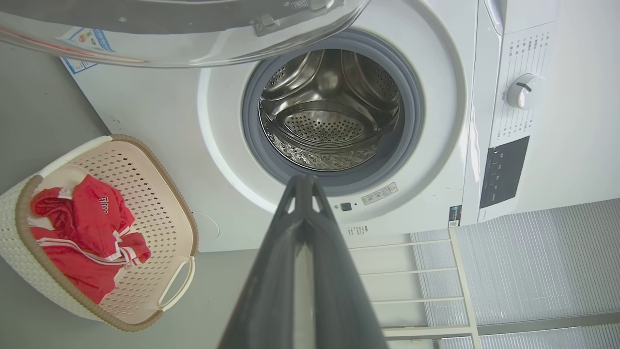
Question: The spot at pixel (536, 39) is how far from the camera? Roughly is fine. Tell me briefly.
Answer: 14 inches or so.

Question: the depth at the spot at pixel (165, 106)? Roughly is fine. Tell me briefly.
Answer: Roughly 18 inches from the viewpoint.

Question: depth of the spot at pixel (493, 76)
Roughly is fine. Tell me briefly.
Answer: Looks like 15 inches.

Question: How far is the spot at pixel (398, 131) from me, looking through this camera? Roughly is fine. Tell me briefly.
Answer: Maybe 18 inches.

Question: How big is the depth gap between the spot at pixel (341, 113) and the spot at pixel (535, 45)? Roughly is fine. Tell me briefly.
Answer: Estimated 19 inches.

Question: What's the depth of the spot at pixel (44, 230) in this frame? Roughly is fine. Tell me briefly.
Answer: Around 14 inches.

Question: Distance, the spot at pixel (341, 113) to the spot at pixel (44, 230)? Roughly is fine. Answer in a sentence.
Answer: I'd say 30 inches.

